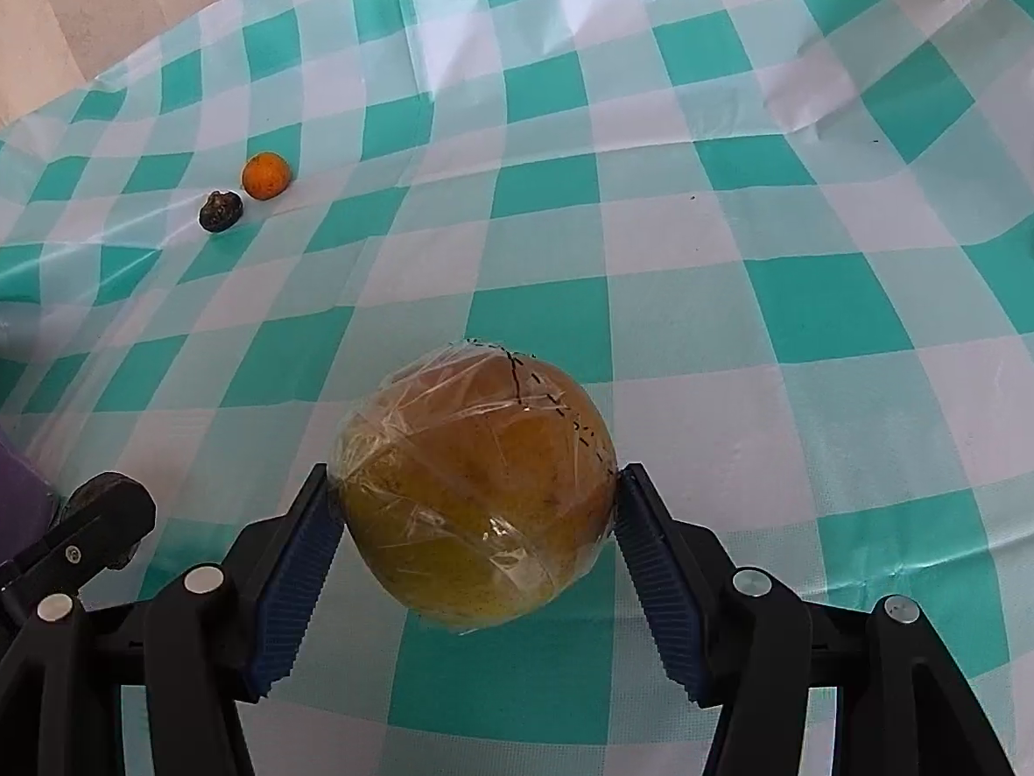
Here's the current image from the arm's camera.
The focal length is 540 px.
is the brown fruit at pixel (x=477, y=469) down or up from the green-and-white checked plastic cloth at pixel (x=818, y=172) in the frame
Down
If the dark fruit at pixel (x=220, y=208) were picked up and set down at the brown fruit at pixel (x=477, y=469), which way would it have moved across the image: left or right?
Right
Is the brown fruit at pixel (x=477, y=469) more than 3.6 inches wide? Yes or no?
No
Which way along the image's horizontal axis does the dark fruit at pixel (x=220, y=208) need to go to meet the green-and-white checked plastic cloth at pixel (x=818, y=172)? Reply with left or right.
Right
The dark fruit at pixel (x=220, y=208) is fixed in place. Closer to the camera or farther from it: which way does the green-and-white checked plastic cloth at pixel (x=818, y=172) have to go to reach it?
Farther
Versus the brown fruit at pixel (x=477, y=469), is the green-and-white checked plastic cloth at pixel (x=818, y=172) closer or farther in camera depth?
Farther
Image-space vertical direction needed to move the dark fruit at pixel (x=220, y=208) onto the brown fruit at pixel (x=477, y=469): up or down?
Down
